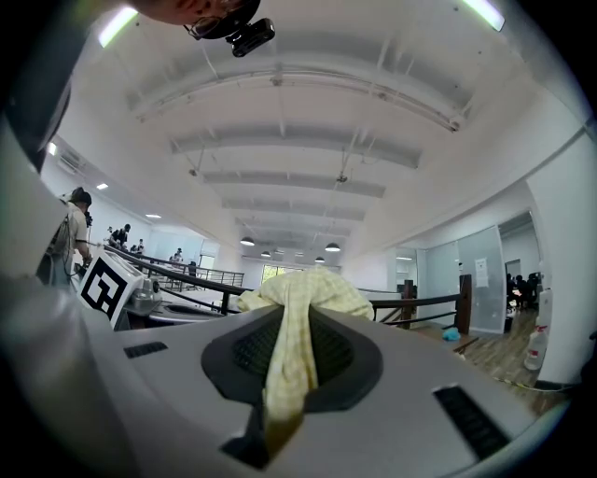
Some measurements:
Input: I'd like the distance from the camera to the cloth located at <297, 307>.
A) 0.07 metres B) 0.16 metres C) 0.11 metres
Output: C) 0.11 metres
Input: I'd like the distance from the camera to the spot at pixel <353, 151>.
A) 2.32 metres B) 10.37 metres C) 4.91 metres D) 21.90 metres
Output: A) 2.32 metres
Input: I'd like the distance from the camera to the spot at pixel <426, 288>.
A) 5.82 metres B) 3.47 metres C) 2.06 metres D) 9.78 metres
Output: B) 3.47 metres
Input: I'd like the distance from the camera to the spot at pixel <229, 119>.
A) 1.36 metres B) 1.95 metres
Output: B) 1.95 metres
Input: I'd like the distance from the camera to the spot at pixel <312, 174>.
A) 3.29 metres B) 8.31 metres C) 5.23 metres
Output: A) 3.29 metres
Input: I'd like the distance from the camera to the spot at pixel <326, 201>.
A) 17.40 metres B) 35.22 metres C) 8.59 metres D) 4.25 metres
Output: D) 4.25 metres
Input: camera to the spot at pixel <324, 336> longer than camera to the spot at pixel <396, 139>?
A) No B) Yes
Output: A) No
